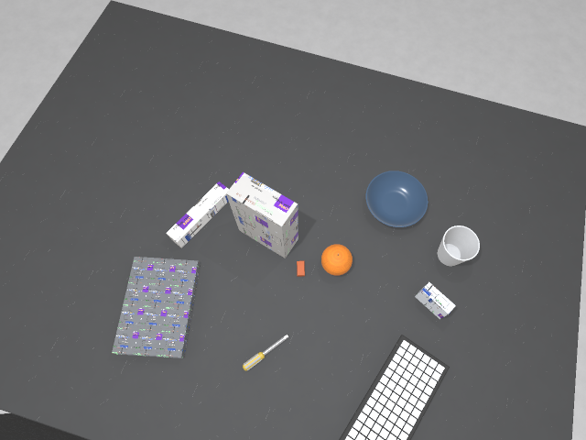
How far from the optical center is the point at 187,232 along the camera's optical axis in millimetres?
1095

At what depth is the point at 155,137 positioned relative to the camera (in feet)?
4.12

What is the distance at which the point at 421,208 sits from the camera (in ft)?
3.71

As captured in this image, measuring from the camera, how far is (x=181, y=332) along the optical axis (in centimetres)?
101.9

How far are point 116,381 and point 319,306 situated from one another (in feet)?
1.61

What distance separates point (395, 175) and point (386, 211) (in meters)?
0.10

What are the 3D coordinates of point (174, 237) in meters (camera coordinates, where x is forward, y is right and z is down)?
(1.088, -0.291, 0.044)

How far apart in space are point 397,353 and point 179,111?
2.958ft

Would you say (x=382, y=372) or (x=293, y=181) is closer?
(x=382, y=372)

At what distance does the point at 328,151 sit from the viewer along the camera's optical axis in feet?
4.04

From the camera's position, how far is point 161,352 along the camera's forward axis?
1003 mm

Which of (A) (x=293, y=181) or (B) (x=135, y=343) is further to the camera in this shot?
(A) (x=293, y=181)

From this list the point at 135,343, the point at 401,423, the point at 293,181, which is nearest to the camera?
the point at 401,423

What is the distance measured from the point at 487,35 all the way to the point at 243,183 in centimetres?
200.6

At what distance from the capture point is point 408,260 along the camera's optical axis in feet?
3.62

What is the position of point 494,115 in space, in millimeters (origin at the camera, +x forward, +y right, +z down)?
(1272, 613, -316)

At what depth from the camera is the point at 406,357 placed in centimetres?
99.7

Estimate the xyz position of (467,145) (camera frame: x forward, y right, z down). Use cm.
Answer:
(123.4, 51.1, -21.9)

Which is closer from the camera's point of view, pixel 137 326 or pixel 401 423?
pixel 401 423

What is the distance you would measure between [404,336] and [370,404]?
0.568 ft

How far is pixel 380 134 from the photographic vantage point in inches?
49.29

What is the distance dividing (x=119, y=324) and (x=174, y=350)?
14.5 centimetres

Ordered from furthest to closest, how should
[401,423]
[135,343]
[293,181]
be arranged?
1. [293,181]
2. [135,343]
3. [401,423]
